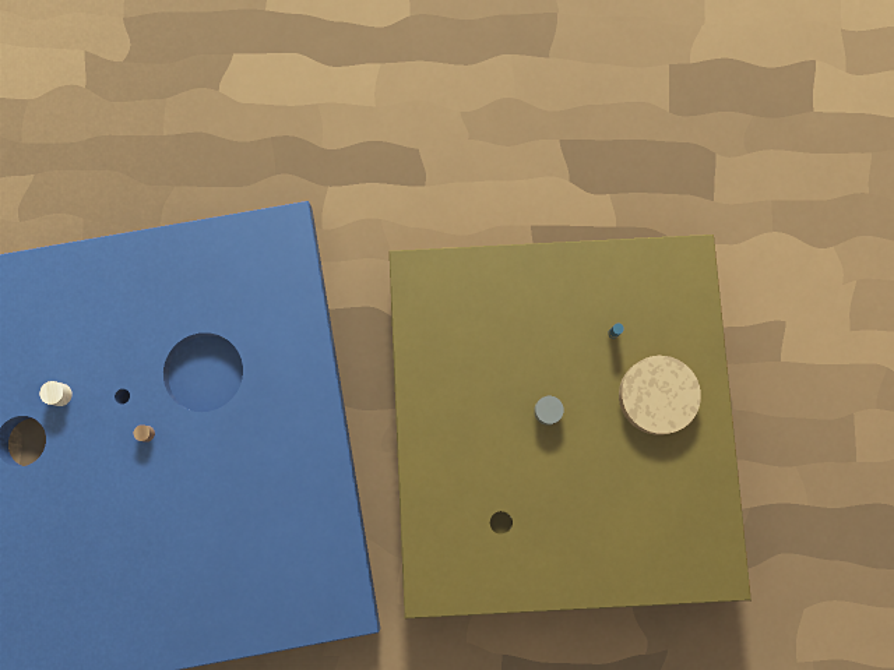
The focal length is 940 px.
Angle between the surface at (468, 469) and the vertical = 90 deg
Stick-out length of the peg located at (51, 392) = 1 cm
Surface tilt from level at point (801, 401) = 0 deg
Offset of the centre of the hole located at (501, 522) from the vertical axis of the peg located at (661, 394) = 9 cm
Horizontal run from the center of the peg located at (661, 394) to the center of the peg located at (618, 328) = 3 cm
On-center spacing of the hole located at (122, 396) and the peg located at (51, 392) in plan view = 3 cm
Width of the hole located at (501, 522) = 1 cm
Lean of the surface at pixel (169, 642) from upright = 90 deg
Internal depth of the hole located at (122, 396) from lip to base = 1 cm
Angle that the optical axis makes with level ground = 80 deg
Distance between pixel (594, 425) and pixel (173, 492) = 19 cm
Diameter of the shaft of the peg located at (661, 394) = 3 cm
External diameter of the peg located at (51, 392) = 1 cm
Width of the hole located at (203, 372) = 4 cm
